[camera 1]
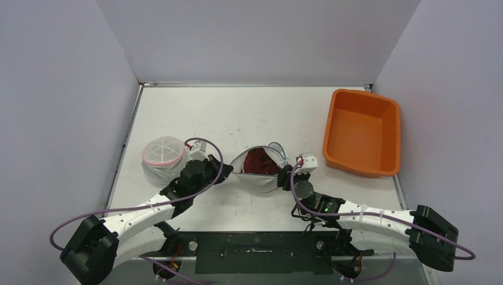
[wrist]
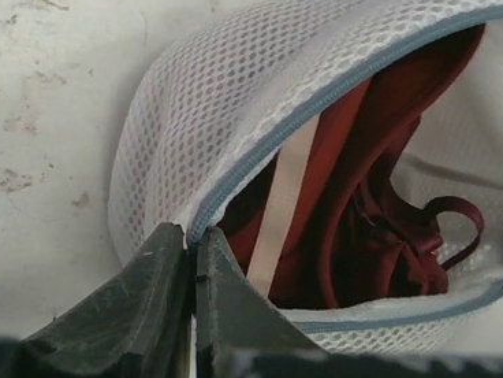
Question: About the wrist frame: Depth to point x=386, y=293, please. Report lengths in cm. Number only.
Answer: 22.4

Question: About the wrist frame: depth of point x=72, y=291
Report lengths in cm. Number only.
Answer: 23.4

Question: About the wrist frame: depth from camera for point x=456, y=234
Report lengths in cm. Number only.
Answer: 25.7

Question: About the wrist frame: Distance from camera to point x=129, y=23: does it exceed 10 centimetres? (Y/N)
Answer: Y

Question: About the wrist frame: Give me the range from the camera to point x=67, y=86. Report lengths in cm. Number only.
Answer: 23.9

